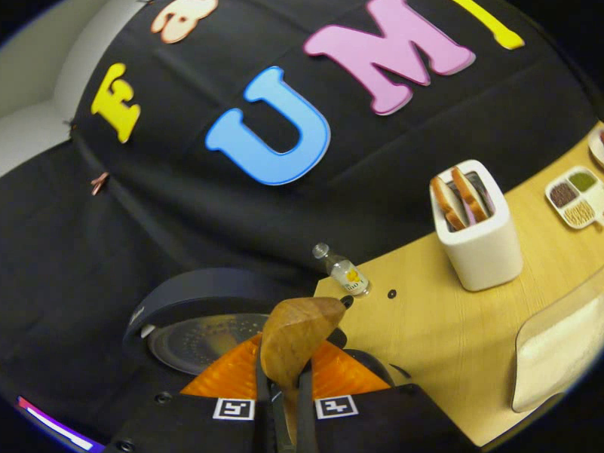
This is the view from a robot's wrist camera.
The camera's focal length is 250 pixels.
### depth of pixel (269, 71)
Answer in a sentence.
The depth is 511 millimetres.

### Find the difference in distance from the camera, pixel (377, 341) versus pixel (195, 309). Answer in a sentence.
My estimate is 305 millimetres.

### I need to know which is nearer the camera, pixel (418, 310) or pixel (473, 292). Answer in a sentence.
Pixel (473, 292) is closer.

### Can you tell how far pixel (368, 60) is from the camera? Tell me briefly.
Maybe 449 millimetres.

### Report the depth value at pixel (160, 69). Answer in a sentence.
It's roughly 523 millimetres from the lens.

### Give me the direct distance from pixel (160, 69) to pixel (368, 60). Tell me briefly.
Roughly 642 millimetres.

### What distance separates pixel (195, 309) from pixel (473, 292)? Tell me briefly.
About 475 millimetres.

